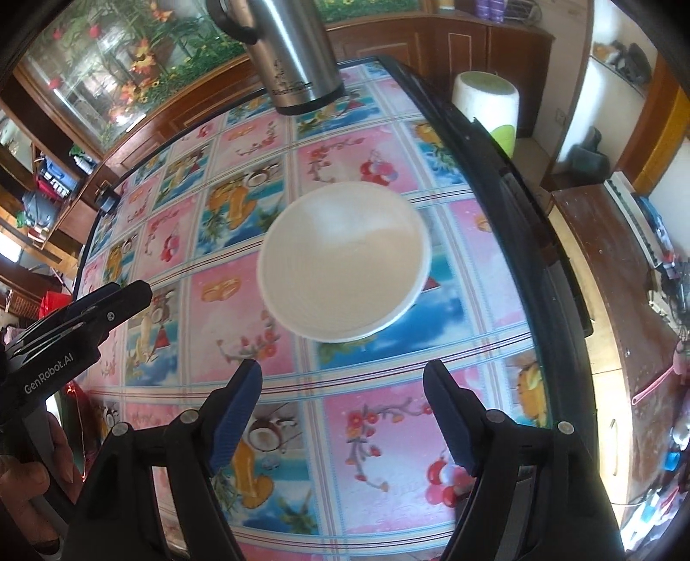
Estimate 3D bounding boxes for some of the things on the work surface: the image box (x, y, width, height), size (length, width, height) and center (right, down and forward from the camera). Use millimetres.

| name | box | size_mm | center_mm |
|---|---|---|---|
| white plate | [257, 182, 174, 161] | [125, 124, 45] | [0, -13, 206] |

